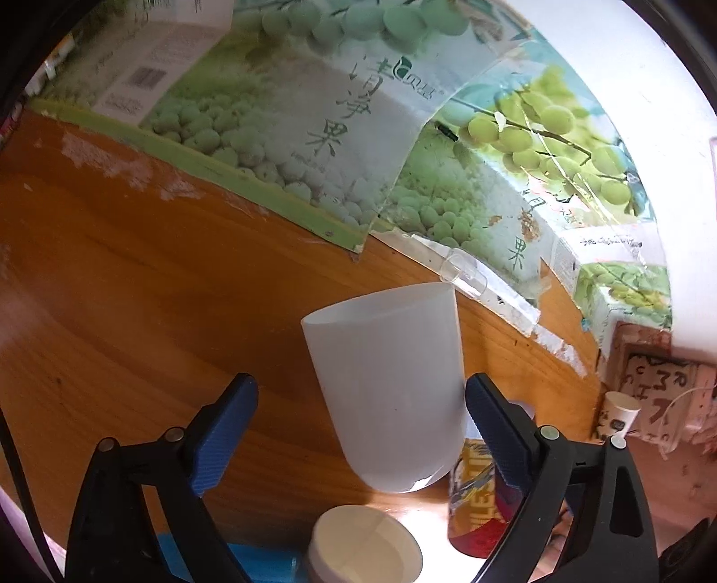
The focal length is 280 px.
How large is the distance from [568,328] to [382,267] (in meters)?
0.213

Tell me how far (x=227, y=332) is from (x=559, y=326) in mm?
267

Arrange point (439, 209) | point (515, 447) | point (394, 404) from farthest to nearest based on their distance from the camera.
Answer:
point (439, 209)
point (394, 404)
point (515, 447)

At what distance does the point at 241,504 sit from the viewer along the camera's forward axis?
127 mm

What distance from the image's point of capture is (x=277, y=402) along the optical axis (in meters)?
0.134

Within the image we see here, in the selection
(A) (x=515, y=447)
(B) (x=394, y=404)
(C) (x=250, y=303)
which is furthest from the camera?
(C) (x=250, y=303)

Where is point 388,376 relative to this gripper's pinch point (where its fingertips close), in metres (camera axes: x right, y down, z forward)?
(0.010, -0.008, -0.039)

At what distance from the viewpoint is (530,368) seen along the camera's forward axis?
0.647 ft

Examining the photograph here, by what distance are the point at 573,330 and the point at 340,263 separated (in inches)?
9.77

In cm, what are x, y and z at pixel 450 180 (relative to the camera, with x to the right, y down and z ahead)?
(5.9, -7.7, 15.9)

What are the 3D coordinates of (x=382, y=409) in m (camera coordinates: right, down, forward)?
(0.008, 0.040, 0.095)

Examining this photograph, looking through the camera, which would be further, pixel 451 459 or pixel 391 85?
pixel 391 85

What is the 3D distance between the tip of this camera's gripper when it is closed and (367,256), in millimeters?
60

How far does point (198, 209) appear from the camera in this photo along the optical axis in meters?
0.116

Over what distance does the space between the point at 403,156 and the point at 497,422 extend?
14.6 cm

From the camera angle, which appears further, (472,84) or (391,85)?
(391,85)

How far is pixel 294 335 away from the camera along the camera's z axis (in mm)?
136

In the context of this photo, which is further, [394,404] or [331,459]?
[331,459]

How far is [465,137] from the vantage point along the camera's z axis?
15.7 centimetres

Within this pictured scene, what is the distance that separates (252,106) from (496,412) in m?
0.186

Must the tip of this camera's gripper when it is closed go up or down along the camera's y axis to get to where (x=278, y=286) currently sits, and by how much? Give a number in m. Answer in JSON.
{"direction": "up", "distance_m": 0.041}

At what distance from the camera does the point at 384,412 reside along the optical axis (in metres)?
0.095

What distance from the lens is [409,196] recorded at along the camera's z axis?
15.1 cm

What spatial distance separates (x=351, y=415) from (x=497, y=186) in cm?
18.1

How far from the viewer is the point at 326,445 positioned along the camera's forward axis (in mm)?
143

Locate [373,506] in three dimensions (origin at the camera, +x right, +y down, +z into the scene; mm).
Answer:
(10, 146, 156)

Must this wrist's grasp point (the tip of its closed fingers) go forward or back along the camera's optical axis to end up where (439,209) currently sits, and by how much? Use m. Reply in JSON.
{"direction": "forward", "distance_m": 0.027}
